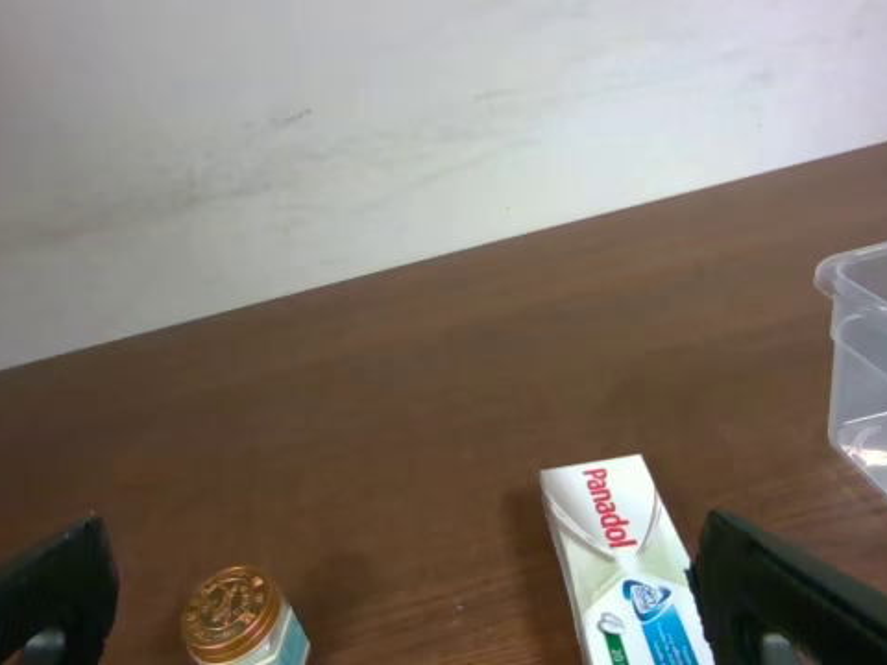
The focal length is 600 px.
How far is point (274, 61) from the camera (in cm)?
53.8
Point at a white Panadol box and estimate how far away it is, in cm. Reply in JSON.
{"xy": [619, 547], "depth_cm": 25.0}
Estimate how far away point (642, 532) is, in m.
0.254
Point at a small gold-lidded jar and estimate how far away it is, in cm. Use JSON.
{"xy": [243, 628], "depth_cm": 23.0}
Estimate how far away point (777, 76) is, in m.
0.580
